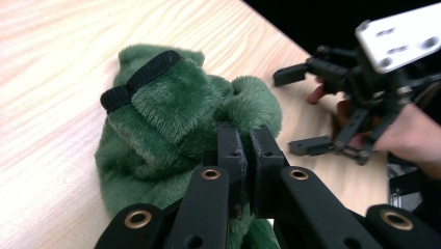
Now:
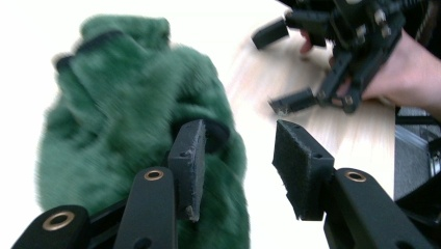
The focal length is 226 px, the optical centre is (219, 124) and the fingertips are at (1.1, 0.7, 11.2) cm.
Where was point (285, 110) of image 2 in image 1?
[302, 152]
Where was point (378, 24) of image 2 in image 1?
[399, 94]
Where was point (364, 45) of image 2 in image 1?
[378, 104]
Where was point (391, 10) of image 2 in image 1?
[412, 87]
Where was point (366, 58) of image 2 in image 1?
[382, 118]
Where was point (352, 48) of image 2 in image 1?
[366, 104]
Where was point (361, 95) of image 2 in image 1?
[372, 149]
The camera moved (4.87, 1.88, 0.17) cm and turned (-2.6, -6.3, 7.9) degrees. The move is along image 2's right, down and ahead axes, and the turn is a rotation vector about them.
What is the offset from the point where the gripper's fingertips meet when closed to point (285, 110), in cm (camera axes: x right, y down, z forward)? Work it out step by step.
Match in image 1: (302, 152)
Lens distortion: small
Without the rotation = (302, 152) rotated by (2.6, 6.3, -7.9) degrees = (334, 129)
Shift in x = 334 - 285 = 49 px
Pixels from centre = 334 - 219 = 115 px
Depth = (focal length * move right - pixels from centre * move ahead) / shift = (226 * 4.87 - 115 * 0.17) / 49 = (1100.62 - 19.55) / 49 = 1081.07 / 49 = 22.1 cm
Right of the camera = (x - centre x) * depth / focal length = (285 - 219) * 22.1 / 226 = 6.5 cm
Down from the camera = (y - centre y) * depth / focal length = (110 - 124) * 22.1 / 226 = -1.4 cm
From the fingertips = (right, down, depth) - fingertips = (6.5, -1.4, 22.1) - (1.1, 0.7, 11.2) = (5.4, -2.1, 10.9) cm
Is that point where the fingertips would close? no
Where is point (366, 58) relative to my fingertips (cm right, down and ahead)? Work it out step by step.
Match in image 1: (382, 118)
Lens distortion: small
Without the rotation = (382, 118) rotated by (2.6, 6.3, -7.9) degrees = (421, 80)
Shift in x = 421 - 366 = 55 px
Pixels from centre = 421 - 219 = 202 px
Depth = (focal length * move right - pixels from centre * move ahead) / shift = (226 * 4.87 - 202 * 0.17) / 55 = (1100.62 - 34.34) / 55 = 1066.28 / 55 = 19.4 cm
Right of the camera ≈ 12.8 cm
Down from the camera ≈ -5.7 cm
From the fingertips = (right, down, depth) - fingertips = (12.8, -5.7, 19.4) - (1.1, 0.7, 11.2) = (11.7, -6.4, 8.2) cm
Is that point where the fingertips would close? no
